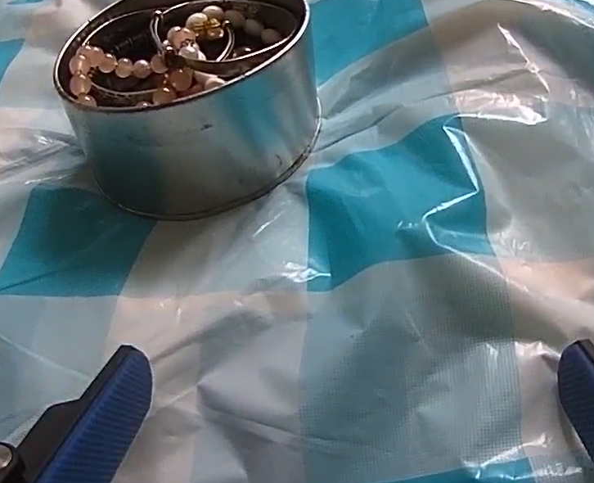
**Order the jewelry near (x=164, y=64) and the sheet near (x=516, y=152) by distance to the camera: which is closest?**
the sheet

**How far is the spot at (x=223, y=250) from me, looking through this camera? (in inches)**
about 6.0 in

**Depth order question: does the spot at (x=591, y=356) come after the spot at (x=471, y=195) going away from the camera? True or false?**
false

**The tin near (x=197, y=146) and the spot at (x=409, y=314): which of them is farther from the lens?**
the tin near (x=197, y=146)

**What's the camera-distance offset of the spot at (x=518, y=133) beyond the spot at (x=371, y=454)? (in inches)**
about 1.2 in

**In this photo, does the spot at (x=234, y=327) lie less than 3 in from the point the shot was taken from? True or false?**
false

